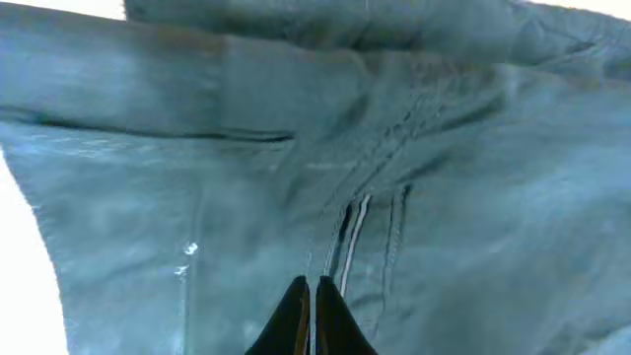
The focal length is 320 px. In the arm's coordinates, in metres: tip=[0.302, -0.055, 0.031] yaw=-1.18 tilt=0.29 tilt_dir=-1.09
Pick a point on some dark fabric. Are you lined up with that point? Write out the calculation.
Dark fabric: pixel (414, 148)
Where the gripper would land: (284, 216)
Gap right in the image ≈ 0.059 m
Gap up in the image ≈ 0.024 m
Image right, in the arm's axes = (cos(yaw), sin(yaw)) = (cos(-1.18), sin(-1.18)) = (0.381, -0.925)
Image up, in the arm's axes = (-sin(yaw), cos(yaw)) = (0.925, 0.381)
Move = gap right · image right + gap up · image up = 0.059 · (0.381, -0.925) + 0.024 · (0.925, 0.381) = (0.045, -0.045) m
Target = tip + move = (0.302, -0.055) + (0.045, -0.045) = (0.347, -0.100) m
Length of the move = √(0.045² + (-0.045)²) = 0.064 m
Lined up (within 0.02 m)? 0.064 ≥ 0.02, so no
